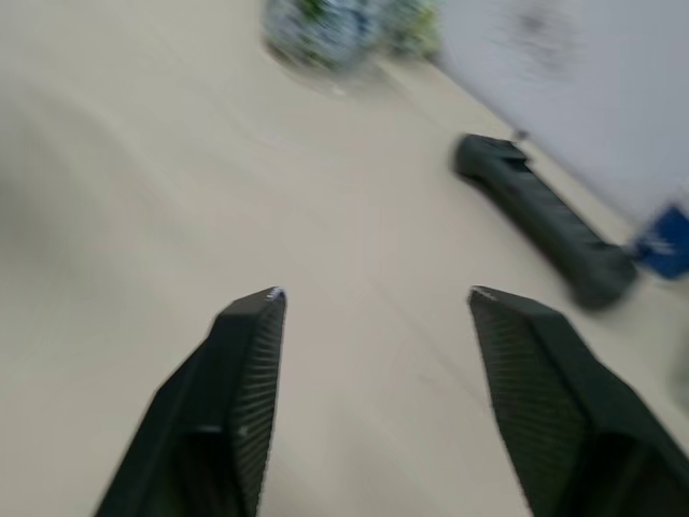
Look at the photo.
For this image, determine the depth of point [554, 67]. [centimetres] 54.1 cm
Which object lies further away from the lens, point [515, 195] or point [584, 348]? Point [515, 195]
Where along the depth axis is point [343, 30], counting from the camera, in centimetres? 43.1 cm
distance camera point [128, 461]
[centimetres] 6.1 cm
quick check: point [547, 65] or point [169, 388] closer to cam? Point [169, 388]
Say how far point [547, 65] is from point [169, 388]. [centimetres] 62.5 cm
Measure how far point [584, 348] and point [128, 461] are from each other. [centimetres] 7.2 cm
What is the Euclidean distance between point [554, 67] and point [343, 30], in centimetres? 29.6 cm
